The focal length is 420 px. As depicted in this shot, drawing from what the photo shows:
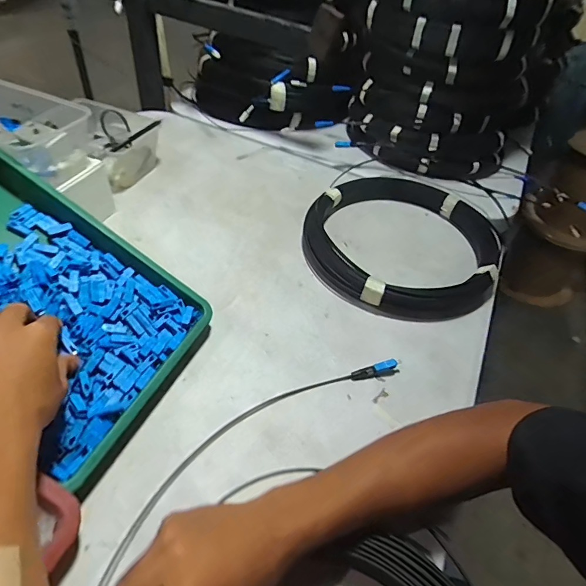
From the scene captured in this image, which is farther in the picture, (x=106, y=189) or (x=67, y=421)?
(x=106, y=189)

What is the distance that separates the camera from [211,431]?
42.3 cm

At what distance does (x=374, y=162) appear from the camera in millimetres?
796

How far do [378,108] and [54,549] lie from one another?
759mm

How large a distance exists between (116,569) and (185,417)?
5.43 inches

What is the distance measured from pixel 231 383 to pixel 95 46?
1.755 m

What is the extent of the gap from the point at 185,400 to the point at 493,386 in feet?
4.165

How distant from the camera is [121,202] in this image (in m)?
0.649

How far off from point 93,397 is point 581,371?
1555mm

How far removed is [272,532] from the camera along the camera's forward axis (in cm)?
28.9

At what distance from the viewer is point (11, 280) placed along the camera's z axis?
1.381ft

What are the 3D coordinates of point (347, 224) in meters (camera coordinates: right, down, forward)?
(0.085, -0.108, 0.654)

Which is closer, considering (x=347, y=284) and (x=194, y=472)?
(x=194, y=472)

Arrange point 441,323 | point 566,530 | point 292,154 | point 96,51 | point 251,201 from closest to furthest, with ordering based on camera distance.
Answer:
point 566,530, point 441,323, point 251,201, point 292,154, point 96,51

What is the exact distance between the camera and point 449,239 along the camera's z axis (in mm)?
672

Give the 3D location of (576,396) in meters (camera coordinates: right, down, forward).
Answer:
(0.943, 0.343, 1.392)

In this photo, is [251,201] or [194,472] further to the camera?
[251,201]

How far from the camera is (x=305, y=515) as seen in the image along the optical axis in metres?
0.301

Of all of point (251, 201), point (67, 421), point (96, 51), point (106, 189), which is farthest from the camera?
point (96, 51)

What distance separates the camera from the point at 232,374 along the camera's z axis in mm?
474

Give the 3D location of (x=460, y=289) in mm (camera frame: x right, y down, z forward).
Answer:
(215, -5, 536)

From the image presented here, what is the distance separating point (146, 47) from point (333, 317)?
654 mm

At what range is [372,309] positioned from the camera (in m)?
0.547
